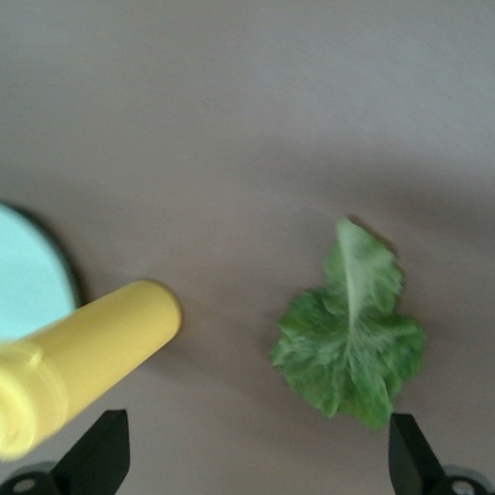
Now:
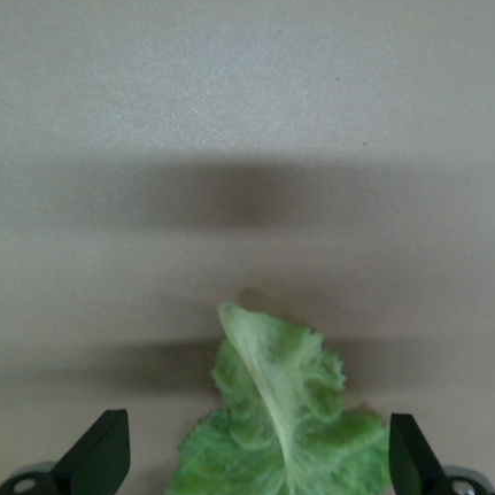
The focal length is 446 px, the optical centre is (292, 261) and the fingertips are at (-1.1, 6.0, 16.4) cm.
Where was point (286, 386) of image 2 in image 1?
[362, 277]
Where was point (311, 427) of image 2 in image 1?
[372, 313]
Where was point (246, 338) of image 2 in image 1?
[346, 239]
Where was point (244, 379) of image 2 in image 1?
[339, 268]
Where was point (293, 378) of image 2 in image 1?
[367, 274]
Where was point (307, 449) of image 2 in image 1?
[365, 323]
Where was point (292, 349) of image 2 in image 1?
[372, 256]
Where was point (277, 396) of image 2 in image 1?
[355, 283]
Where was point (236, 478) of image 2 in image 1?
[318, 330]
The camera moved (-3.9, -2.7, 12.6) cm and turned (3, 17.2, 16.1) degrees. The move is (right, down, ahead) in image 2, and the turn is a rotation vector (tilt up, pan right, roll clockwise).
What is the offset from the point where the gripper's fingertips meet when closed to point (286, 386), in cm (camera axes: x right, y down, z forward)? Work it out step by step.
Match in image 1: (362, 277)
Lens distortion: small
Corrected for the turn = (362, 277) rotated by (-3, -17.2, -16.1) degrees = (234, 299)
Shift in y = 299 - 386 = -87 px
Pixels from centre = 299 - 261 = 38 px
Depth = (focal length × move down - pixels from centre × move ahead) / shift = (446 × (-2.7) - 38 × 12.6) / (-87) = (-1204.2 - 478.8) / (-87) = -1683 / (-87) = 19.3 cm
Right of the camera = (x - centre x) × depth / focal length = (286 - 292) × 19.3 / 446 = -0.3 cm
Down from the camera = (y - centre y) × depth / focal length = (386 - 261) × 19.3 / 446 = 5.4 cm
From the fingertips = (right, down, depth) - fingertips = (-0.3, 5.4, 19.3) - (-1.1, 6.0, 16.4) = (0.8, -0.6, 2.9) cm
Is that point where the fingertips would close? no
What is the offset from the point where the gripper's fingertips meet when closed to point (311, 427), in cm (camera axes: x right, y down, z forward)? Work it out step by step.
Match in image 1: (372, 313)
Lens distortion: small
Corrected for the turn = (372, 313) rotated by (-3, -17.2, -16.1) degrees = (253, 330)
Shift in y = 330 - 427 = -97 px
Pixels from centre = 330 - 261 = 69 px
Depth = (focal length × move down - pixels from centre × move ahead) / shift = (446 × (-2.7) - 69 × 12.6) / (-97) = (-1204.2 - 869.4) / (-97) = -2073.6 / (-97) = 21.4 cm
Right of the camera = (x - centre x) × depth / focal length = (311 - 292) × 21.4 / 446 = 0.9 cm
Down from the camera = (y - centre y) × depth / focal length = (427 - 261) × 21.4 / 446 = 8.0 cm
From the fingertips = (right, down, depth) - fingertips = (0.9, 8.0, 21.4) - (-1.1, 6.0, 16.4) = (2.0, 2.0, 5.0) cm
Is that point where the fingertips would close? no
